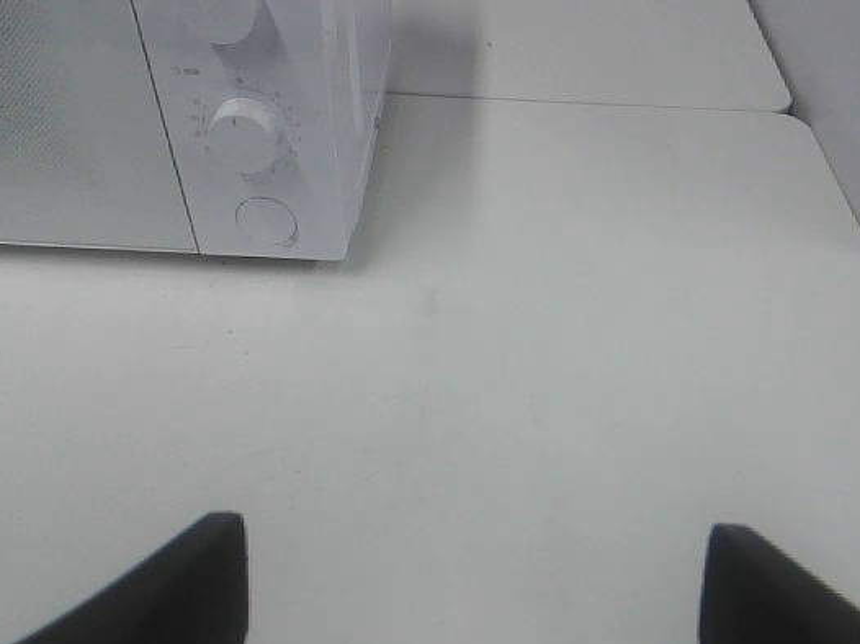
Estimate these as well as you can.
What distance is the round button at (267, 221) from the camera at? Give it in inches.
19.0 inches.
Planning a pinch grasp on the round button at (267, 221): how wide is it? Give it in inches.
1.4 inches.
